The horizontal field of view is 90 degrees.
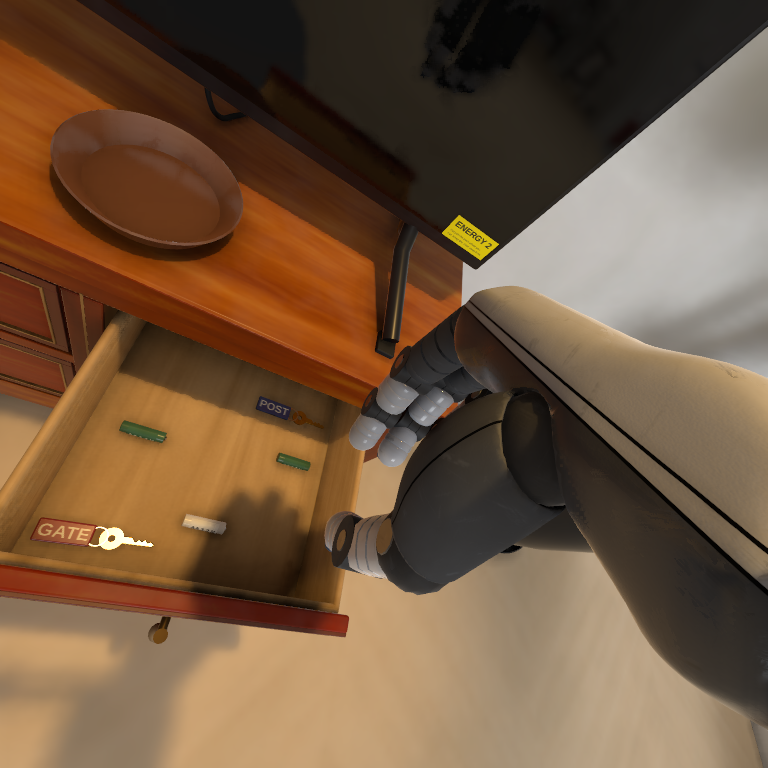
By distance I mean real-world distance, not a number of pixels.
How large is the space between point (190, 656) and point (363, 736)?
39.6cm

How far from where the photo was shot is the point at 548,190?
0.39m

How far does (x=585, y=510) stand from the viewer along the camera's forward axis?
0.08 m

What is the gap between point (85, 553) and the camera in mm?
398

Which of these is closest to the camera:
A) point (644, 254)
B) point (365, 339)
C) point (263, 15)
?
point (263, 15)

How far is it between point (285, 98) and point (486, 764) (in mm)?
1318

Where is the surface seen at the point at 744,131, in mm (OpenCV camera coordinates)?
(492, -344, 519)

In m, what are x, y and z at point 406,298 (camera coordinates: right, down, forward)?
(0.030, -0.115, 0.513)

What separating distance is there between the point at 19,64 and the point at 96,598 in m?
0.47

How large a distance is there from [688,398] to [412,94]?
0.36 meters

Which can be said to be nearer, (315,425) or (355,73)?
(355,73)

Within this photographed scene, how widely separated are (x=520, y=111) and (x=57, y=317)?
1.630 feet

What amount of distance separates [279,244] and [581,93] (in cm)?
31.4

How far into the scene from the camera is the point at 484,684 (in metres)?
0.97

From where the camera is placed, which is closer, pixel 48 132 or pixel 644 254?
pixel 48 132

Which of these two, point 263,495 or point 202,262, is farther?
point 263,495

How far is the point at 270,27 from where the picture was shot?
304mm

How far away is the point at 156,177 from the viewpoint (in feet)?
1.21

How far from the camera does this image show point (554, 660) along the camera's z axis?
1.12 metres

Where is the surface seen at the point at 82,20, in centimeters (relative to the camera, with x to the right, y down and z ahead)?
(-31.6, -38.0, 39.9)

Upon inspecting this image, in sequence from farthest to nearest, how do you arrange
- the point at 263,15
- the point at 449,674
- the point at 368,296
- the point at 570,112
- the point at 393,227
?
the point at 449,674 > the point at 393,227 > the point at 368,296 > the point at 570,112 > the point at 263,15

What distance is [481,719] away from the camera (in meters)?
0.93

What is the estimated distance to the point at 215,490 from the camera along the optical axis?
1.596 feet
